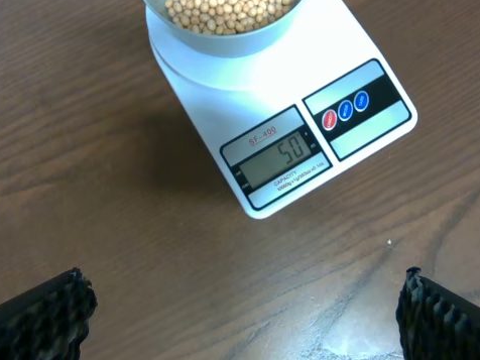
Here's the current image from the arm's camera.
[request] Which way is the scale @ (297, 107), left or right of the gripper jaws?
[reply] right
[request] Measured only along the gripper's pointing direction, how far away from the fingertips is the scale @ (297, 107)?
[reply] 0.175 m
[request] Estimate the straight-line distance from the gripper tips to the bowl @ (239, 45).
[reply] 0.164 m
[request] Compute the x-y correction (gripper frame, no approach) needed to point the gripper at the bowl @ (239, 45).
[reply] left: 0.005 m and up: 0.057 m
